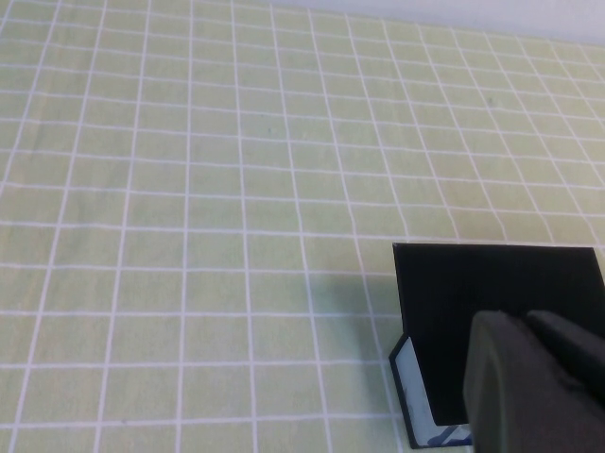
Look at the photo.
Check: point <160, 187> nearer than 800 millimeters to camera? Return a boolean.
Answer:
true
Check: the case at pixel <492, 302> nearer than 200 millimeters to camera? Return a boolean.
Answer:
false
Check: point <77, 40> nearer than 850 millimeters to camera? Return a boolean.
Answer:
true
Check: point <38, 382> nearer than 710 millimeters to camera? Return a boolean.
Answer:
true
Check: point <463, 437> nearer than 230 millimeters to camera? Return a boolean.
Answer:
false
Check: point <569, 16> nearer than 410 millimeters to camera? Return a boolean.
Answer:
false
